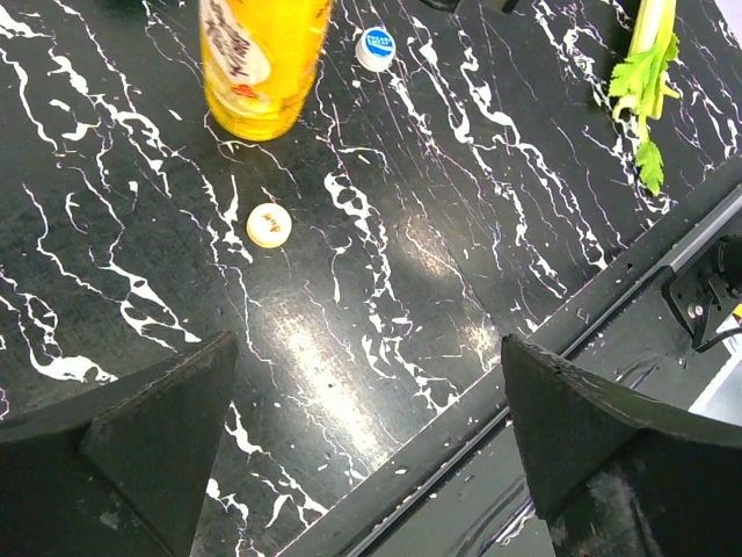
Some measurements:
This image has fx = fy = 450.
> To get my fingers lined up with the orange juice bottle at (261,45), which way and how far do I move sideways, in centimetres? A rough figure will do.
The side-to-side move that centers the gripper on the orange juice bottle at (261,45) is 6 cm to the left.
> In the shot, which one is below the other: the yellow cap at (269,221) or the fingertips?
In the shot, the fingertips are below the yellow cap at (269,221).
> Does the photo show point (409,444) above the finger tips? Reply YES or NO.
NO.
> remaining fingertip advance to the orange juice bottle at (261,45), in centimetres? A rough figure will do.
Along where the gripper points, the separation between its tips and the orange juice bottle at (261,45) is 16 cm.
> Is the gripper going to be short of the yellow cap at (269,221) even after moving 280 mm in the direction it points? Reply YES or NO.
NO
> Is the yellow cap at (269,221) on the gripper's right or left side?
To center on the yellow cap at (269,221), the arm must translate left.
